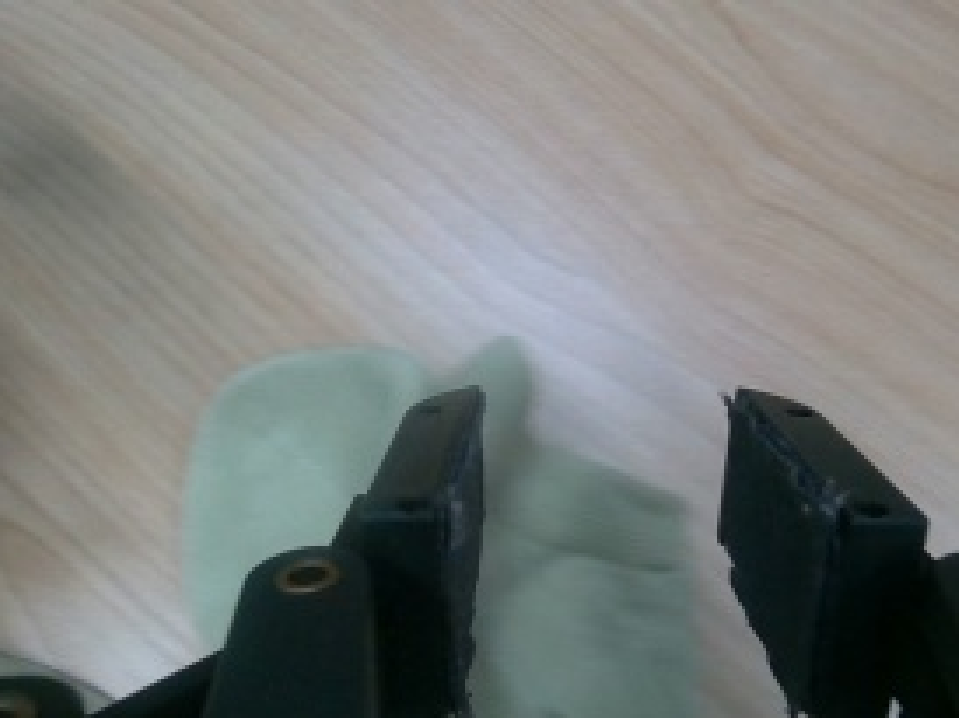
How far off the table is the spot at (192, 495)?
It's 0 millimetres up.
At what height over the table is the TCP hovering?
The tips are 52 millimetres up.
